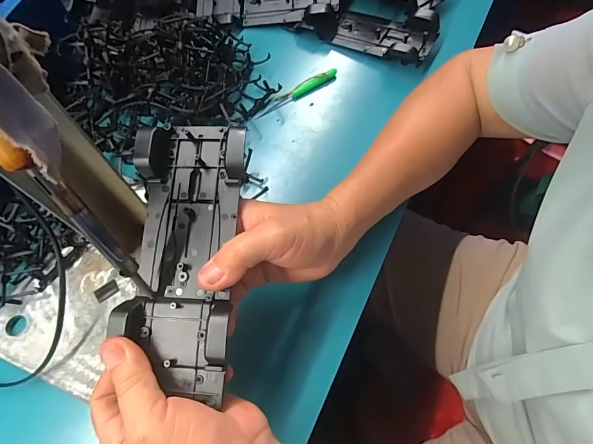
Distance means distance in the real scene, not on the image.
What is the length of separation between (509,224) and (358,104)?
0.669 meters

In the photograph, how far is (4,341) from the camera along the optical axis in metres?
0.315

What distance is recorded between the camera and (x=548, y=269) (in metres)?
0.253

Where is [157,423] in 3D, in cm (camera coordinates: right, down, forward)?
(-7.6, 10.9, 19.4)

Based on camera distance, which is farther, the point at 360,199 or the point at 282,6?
the point at 282,6

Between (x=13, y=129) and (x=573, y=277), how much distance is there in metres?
0.328

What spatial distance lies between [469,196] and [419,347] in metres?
0.518

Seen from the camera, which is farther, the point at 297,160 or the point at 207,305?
the point at 297,160

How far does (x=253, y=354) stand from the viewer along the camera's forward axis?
29.6 cm

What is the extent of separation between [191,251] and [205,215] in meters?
0.028

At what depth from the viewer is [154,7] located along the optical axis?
47.6cm

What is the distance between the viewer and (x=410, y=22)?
446 mm

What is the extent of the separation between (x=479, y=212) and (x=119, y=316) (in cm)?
90.1

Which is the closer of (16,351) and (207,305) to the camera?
(207,305)

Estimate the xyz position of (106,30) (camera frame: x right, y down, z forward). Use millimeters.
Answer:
(-199, -200, 375)

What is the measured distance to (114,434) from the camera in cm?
21.7

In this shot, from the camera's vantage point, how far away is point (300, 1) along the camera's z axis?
1.572 ft

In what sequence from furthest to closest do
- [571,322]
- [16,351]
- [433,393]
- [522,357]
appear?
[433,393]
[16,351]
[522,357]
[571,322]

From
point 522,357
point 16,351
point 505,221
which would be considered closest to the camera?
point 522,357

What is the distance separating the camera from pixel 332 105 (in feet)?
1.412

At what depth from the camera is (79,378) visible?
29.8 centimetres

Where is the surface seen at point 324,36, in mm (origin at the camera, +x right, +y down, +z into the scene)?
(37, -242, 465)

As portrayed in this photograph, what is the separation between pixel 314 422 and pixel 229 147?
0.217 meters
